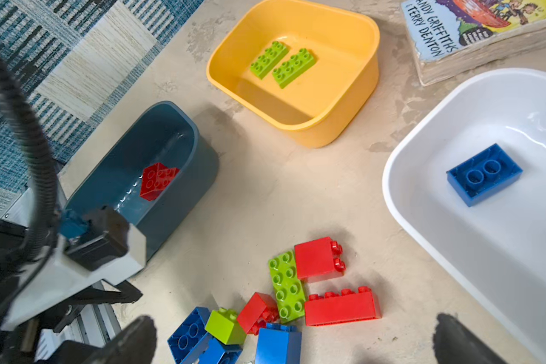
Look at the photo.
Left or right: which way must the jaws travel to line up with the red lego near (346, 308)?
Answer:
right
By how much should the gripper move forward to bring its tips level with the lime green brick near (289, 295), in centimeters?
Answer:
15.5
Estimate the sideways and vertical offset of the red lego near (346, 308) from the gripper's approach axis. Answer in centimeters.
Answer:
right by 4.5, then down by 12.8
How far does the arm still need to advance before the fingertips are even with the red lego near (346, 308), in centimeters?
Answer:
11.8
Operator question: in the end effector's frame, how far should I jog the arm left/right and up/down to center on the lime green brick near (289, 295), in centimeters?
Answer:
left by 0.8, then down by 15.5
